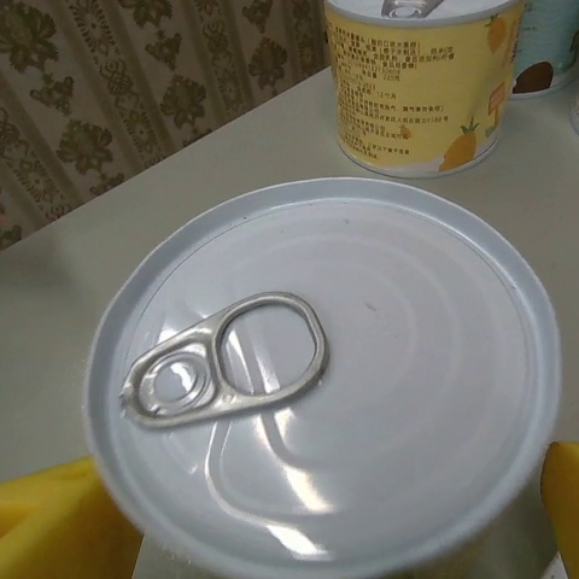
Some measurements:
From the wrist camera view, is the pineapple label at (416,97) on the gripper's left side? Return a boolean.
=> False
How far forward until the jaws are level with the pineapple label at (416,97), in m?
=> 0.111 m
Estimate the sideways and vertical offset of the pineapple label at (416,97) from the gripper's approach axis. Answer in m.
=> Right: 0.027 m, up: 0.063 m
